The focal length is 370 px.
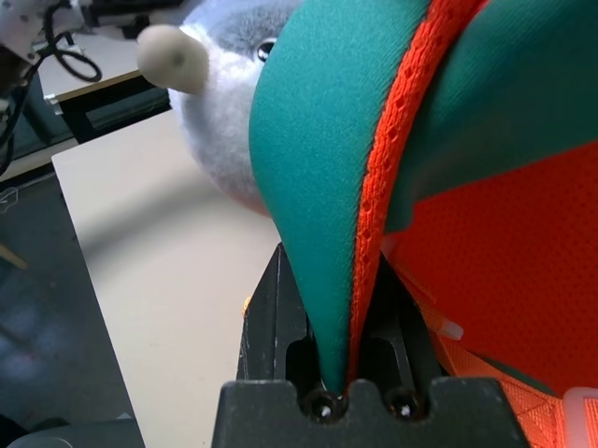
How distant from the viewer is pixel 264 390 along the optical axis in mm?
62

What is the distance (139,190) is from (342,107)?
1.577ft

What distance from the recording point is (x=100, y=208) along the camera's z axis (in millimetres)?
474

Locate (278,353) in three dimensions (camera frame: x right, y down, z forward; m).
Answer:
(-0.003, 0.026, 0.073)

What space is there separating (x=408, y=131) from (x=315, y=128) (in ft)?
0.053

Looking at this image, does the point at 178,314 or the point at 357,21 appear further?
the point at 178,314

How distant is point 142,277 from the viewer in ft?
1.157

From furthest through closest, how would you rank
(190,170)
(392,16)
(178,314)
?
(190,170)
(178,314)
(392,16)

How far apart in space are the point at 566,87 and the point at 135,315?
0.327 m

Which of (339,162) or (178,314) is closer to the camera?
(339,162)

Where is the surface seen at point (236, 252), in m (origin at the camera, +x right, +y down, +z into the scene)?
(-0.054, 0.027, 0.355)

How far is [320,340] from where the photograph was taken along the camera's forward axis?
0.251ft

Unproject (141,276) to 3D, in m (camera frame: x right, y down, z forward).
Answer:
(-0.146, 0.050, 0.354)

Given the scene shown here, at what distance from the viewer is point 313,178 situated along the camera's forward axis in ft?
0.222

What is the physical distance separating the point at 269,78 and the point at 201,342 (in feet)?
0.819

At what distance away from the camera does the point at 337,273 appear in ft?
0.231

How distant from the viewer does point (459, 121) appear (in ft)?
0.206

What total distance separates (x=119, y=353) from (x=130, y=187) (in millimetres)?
283

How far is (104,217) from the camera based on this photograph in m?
0.453

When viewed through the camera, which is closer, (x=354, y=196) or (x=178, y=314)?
(x=354, y=196)

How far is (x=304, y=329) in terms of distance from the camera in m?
0.078

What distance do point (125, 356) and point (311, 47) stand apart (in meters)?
0.288

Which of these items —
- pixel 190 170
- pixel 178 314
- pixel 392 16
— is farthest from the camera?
pixel 190 170
